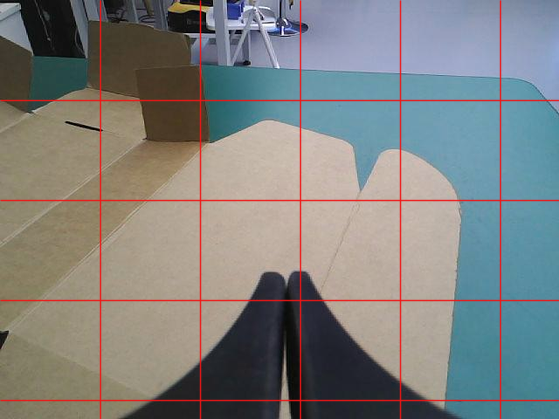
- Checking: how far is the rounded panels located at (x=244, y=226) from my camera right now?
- Roughly 405 mm
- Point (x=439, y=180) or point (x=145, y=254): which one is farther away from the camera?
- Point (x=439, y=180)
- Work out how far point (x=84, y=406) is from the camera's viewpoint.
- Roughly 264 mm
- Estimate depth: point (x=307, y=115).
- Roughly 605 mm
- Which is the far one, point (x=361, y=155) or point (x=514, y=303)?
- Point (x=361, y=155)
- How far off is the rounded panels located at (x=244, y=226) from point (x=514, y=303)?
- Roughly 233 mm
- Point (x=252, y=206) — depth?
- Roughly 430 mm
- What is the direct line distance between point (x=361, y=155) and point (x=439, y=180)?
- Roughly 94 mm
